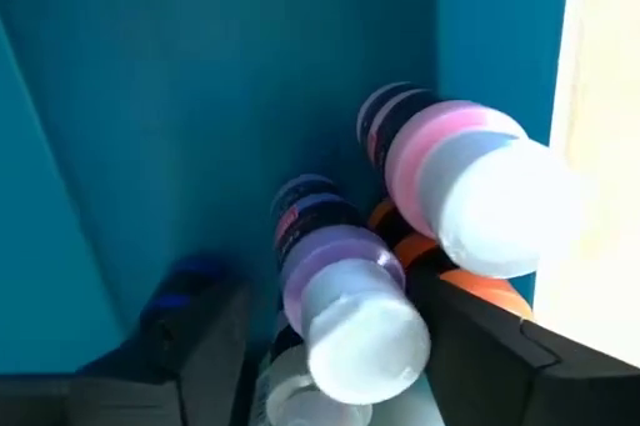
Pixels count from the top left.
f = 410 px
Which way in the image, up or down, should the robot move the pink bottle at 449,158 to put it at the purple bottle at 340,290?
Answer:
down
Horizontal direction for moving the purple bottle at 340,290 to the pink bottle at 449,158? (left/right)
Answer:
right
